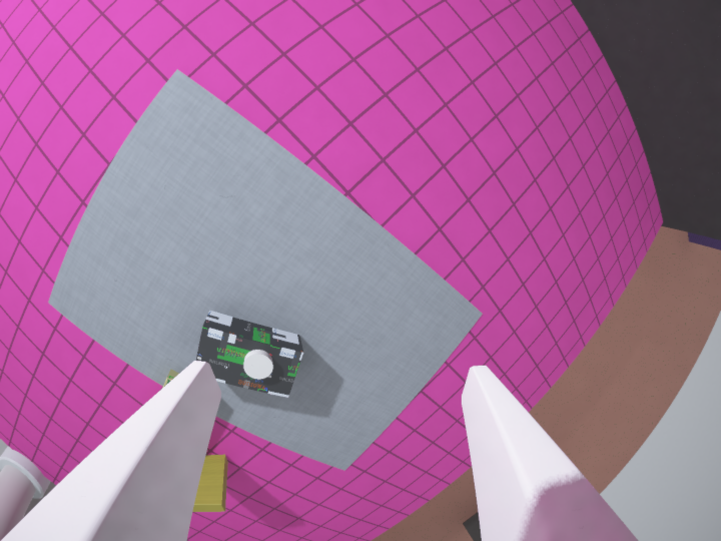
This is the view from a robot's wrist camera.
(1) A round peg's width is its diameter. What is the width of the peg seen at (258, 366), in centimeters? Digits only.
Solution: 2.5
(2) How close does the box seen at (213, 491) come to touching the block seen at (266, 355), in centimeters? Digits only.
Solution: 12.7
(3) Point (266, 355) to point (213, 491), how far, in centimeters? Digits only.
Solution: 17.4
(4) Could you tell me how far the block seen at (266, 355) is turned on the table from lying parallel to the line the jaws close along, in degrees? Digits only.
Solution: 22
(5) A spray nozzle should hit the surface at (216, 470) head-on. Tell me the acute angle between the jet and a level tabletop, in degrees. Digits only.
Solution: 0
